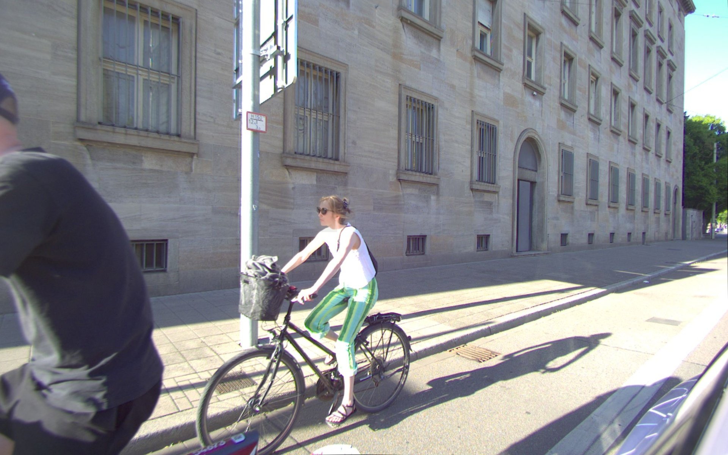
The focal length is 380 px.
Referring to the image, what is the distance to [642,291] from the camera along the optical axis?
335 inches

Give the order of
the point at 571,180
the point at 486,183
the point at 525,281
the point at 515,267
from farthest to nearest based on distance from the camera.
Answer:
1. the point at 571,180
2. the point at 486,183
3. the point at 515,267
4. the point at 525,281

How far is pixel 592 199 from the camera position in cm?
1841

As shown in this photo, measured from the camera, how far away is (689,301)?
7480mm

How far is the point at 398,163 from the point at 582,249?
40.9 ft

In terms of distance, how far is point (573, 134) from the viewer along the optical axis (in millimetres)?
17125

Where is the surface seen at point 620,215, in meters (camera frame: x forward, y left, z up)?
(21.62, -15.00, 0.40)

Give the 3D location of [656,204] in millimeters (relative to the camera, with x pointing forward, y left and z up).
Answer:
(26672, -21050, 1238)

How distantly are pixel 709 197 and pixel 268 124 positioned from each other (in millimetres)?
54514

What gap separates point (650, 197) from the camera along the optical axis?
25.3 m

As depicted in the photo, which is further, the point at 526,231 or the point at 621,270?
the point at 526,231

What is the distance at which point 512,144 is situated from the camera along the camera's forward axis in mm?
13542

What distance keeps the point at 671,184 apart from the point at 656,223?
16.3ft

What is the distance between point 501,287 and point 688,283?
5.65m

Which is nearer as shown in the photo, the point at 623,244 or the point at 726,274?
the point at 726,274

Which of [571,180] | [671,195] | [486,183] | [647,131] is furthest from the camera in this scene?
[671,195]

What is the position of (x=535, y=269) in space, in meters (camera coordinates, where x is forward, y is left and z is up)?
(10.73, -5.05, -1.26)

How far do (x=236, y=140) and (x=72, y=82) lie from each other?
6.30 meters

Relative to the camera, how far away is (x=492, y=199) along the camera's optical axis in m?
12.8

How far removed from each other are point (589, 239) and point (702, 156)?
33881mm

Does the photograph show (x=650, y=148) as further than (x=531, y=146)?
Yes

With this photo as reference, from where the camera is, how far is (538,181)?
51.1ft

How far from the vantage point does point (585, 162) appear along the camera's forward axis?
18.1 m
